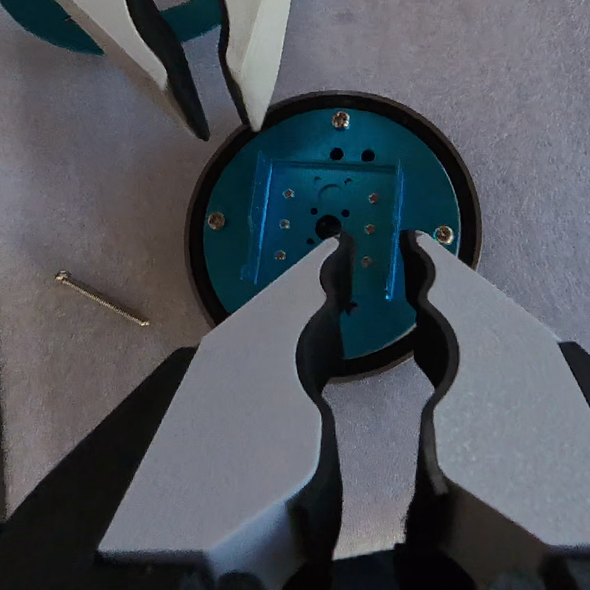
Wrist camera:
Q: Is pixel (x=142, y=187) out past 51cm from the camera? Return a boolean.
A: false
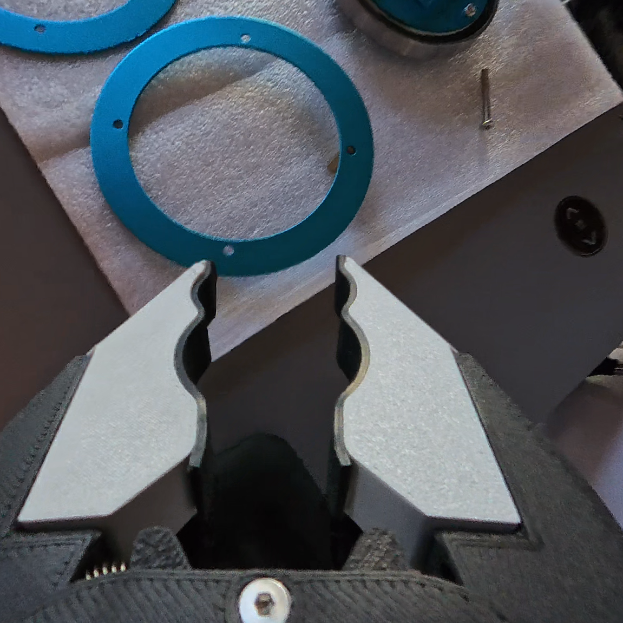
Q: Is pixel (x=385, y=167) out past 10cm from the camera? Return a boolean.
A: true
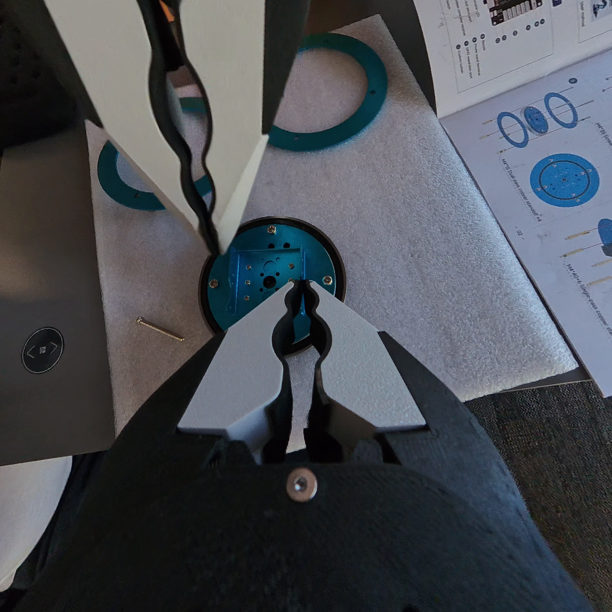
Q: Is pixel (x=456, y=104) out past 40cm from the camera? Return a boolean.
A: false
